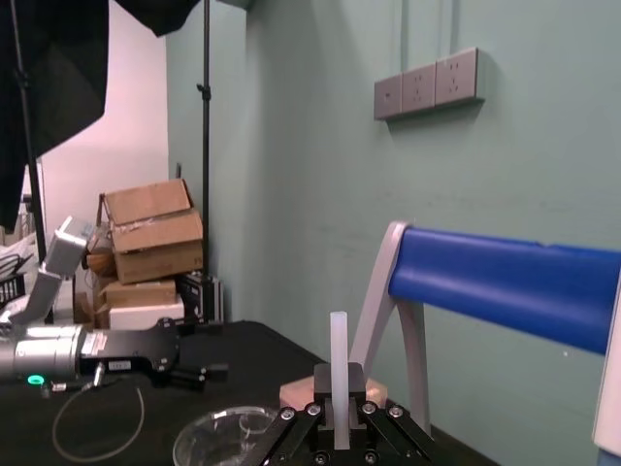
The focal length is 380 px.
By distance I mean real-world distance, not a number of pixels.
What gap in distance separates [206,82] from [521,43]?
0.83 meters

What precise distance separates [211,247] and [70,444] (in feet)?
5.08

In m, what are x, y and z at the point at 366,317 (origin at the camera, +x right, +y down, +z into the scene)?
(0.052, 0.079, 0.382)

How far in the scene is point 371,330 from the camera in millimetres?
373

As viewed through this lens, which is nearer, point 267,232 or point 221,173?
point 267,232

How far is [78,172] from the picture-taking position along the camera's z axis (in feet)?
7.41

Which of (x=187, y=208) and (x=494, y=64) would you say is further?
(x=187, y=208)

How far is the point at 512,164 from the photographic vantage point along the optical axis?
26.37 inches

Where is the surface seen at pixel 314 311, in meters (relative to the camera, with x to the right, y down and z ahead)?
(0.001, 0.227, 1.206)

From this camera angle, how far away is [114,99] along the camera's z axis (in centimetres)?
231.7

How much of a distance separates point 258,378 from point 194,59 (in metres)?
1.89

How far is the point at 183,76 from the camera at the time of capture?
2.17 meters

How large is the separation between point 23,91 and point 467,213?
3.645 feet

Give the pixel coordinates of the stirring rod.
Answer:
[338,363]

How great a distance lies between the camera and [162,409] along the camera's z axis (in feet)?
1.69

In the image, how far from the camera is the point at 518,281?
28.8cm

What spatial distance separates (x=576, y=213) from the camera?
1.941 feet

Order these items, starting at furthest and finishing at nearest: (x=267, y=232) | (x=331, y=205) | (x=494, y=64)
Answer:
1. (x=267, y=232)
2. (x=331, y=205)
3. (x=494, y=64)
